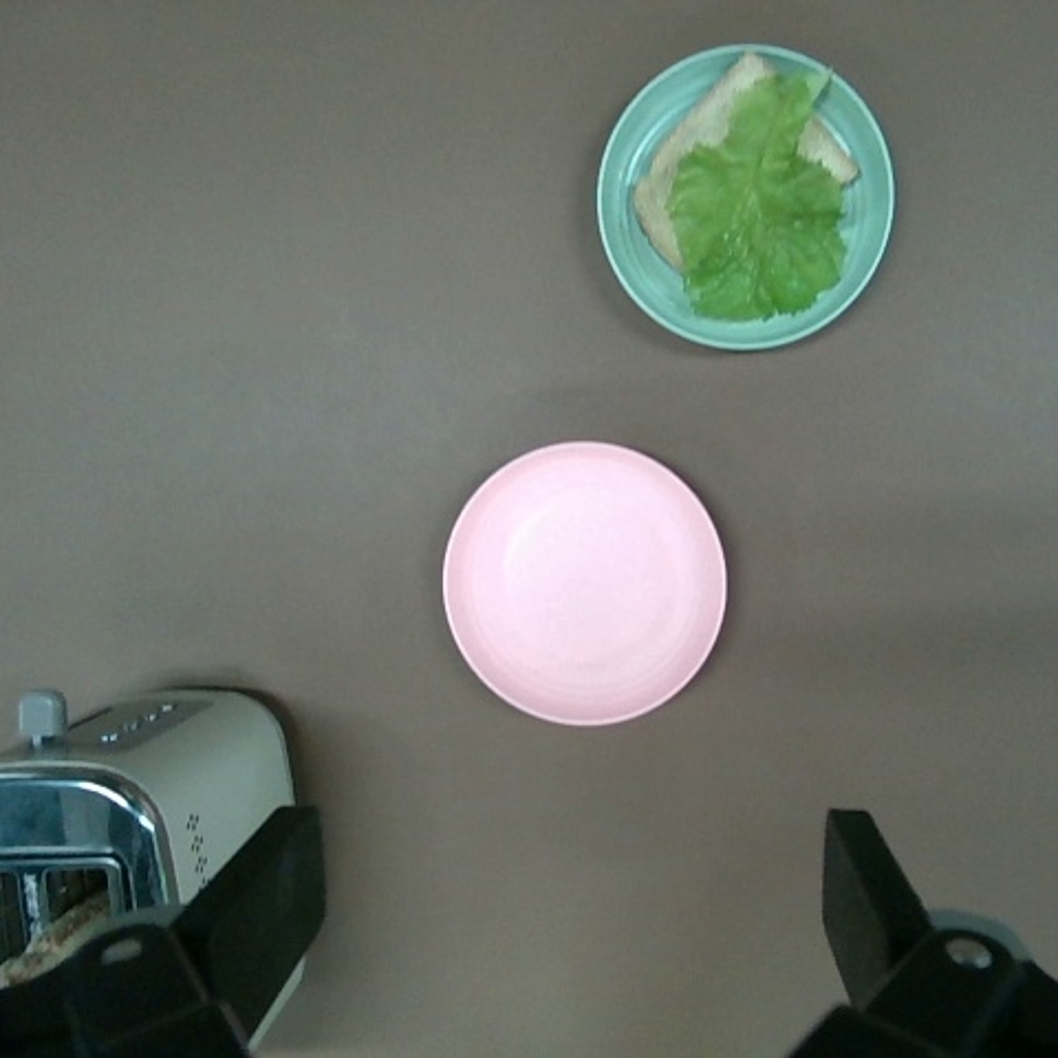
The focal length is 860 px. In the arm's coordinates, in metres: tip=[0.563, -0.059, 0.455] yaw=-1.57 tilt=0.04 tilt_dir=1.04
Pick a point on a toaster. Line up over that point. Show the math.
Toaster: pixel (113, 814)
Spot straight below the gripper: (634, 581)
Offset right in the image ≈ -0.285 m
Offset up in the image ≈ -0.104 m
Image right, in the arm's axes = (cos(yaw), sin(yaw)) = (cos(-1.57), sin(-1.57)) = (0.001, -1.000)
Image up, in the arm's axes = (-sin(yaw), cos(yaw)) = (1.000, 0.001)
Move = offset right * image right + offset up * image up = -0.285 * (0.001, -1.000) + (-0.104) * (1.000, 0.001) = (-0.104, 0.285) m
Goal = tip + move = (0.563, -0.059) + (-0.104, 0.285) = (0.459, 0.226) m
Length of the move = sqrt((-0.104)^2 + 0.285^2) = 0.303 m
Lined up already (within 0.02 m)? 0.303 >= 0.02, so no
